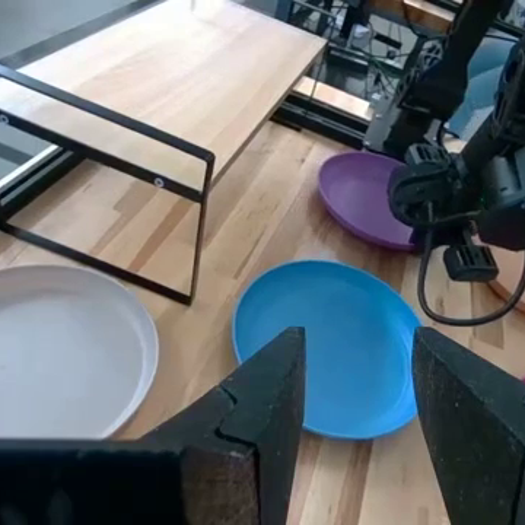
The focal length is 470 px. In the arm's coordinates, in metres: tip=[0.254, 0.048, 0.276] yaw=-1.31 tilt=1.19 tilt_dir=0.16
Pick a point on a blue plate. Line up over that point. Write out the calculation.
Blue plate: at (321, 296)
Spot straight below the gripper: below the image
Offset right in the image ≈ 0.059 m
Offset up in the image ≈ 0.282 m
Image right, in the arm's axes = (cos(yaw), sin(yaw)) = (cos(-1.31), sin(-1.31)) = (0.258, -0.966)
Image up, in the arm's axes = (-sin(yaw), cos(yaw)) = (0.966, 0.258)
Move = offset right * image right + offset up * image up = 0.059 * (0.258, -0.966) + 0.282 * (0.966, 0.258) = (0.288, 0.016) m
New position = tip + move = (0.254, 0.048) + (0.288, 0.016) = (0.542, 0.064) m
Distance to move = sqrt(0.288^2 + 0.016^2) = 0.288 m
Lined up before moving (within 0.02 m)? 0.288 >= 0.02, so no
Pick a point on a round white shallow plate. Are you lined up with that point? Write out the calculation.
Round white shallow plate: at (19, 359)
Spot straight below the gripper: below the image
Offset right in the image ≈ -0.189 m
Offset up in the image ≈ 0.158 m
Image right, in the arm's axes = (cos(yaw), sin(yaw)) = (cos(-1.31), sin(-1.31)) = (0.258, -0.966)
Image up, in the arm's axes = (-sin(yaw), cos(yaw)) = (0.966, 0.258)
Move = offset right * image right + offset up * image up = -0.189 * (0.258, -0.966) + 0.158 * (0.966, 0.258) = (0.104, 0.223) m
New position = tip + move = (0.254, 0.048) + (0.104, 0.223) = (0.358, 0.271) m
Distance to move = sqrt(0.104^2 + 0.223^2) = 0.246 m
Lined up (within 0.02 m)? 0.246 >= 0.02, so no
